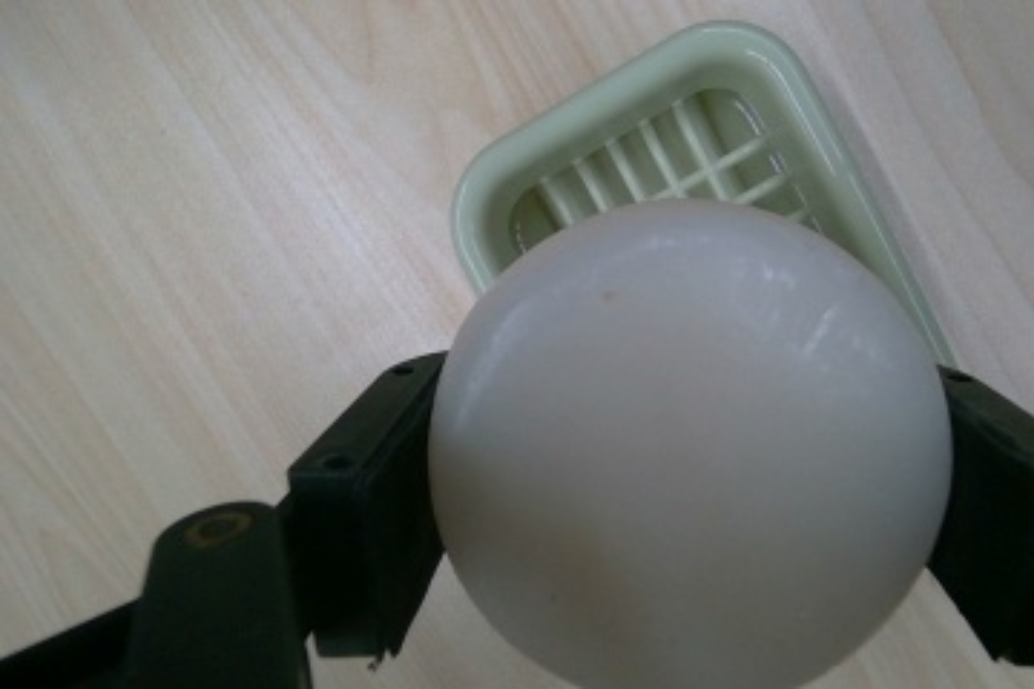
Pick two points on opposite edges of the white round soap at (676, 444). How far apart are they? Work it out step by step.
Real size ≈ 6.4 cm
Opposite edges: (432, 444), (949, 444)
Apparent size = 949 - 432 = 517 px
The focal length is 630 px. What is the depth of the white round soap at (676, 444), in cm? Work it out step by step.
Depth = focal length × real size / apparent size = 630 × 6.4 / 517 = 7.8 cm
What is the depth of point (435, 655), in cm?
18.7
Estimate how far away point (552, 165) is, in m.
0.14
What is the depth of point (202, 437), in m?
0.19
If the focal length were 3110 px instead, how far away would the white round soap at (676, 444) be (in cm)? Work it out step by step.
Depth = focal length × real size / apparent size = 3110 × 6.4 / 517 = 38.5 cm
